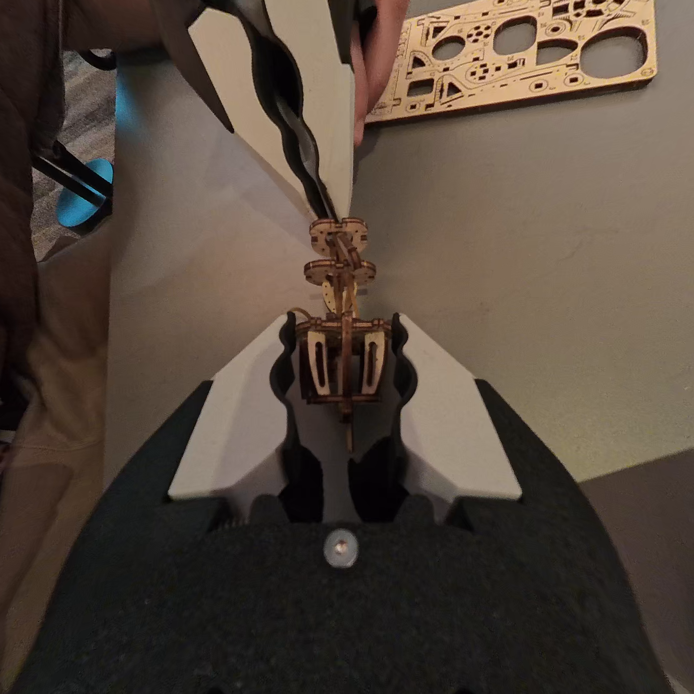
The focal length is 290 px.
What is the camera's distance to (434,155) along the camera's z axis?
18.4 cm

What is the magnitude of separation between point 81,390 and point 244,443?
358 millimetres

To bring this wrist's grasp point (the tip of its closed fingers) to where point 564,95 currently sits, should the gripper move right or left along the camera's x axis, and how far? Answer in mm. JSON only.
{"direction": "right", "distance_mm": 126}

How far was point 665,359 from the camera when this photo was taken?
125 mm

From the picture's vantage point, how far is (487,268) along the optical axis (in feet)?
0.52

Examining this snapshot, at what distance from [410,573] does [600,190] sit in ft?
0.64

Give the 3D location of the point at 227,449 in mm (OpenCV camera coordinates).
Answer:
(-29, 25, 71)

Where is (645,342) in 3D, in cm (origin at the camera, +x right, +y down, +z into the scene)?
(13.2, -0.2, 12.9)

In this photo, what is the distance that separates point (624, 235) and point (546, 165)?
2.20 inches

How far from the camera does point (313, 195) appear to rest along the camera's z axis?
14.8 centimetres

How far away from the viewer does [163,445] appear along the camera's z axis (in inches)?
2.83

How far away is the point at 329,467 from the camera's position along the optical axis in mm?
158

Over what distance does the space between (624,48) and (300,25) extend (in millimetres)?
183

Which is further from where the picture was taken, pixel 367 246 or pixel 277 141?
pixel 367 246

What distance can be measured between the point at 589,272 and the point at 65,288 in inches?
17.93

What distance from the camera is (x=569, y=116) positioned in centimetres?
16.3

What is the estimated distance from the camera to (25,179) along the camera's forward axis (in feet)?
0.97

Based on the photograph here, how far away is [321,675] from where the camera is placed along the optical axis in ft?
0.12

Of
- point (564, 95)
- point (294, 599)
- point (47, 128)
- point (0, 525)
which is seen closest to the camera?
point (294, 599)

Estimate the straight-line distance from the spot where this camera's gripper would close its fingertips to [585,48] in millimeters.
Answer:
212

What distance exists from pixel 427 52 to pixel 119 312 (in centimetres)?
29.9

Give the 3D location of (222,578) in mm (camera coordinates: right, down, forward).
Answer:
(-20, 37, 46)

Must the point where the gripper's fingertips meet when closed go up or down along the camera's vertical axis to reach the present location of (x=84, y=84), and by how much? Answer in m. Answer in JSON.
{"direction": "up", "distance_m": 1.615}

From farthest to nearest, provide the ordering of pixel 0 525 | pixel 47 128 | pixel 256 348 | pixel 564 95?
pixel 47 128, pixel 0 525, pixel 564 95, pixel 256 348

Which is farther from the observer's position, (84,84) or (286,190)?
(84,84)

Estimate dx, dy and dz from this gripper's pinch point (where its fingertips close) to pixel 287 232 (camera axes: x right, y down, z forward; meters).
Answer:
(-0.041, -0.066, 0.053)

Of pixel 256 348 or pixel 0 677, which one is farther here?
pixel 0 677
